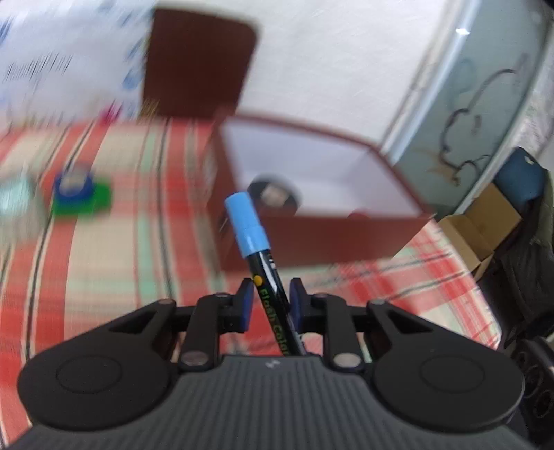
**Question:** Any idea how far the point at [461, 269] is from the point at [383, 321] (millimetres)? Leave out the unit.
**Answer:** 489

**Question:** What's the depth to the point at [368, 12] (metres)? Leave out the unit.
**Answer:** 0.418

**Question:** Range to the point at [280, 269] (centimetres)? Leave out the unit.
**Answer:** 29.1

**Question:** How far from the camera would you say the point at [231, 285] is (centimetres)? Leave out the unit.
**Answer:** 26.2

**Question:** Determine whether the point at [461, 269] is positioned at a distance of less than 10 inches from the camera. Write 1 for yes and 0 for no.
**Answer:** 0

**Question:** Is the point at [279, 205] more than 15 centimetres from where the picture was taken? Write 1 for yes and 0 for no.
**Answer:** 1

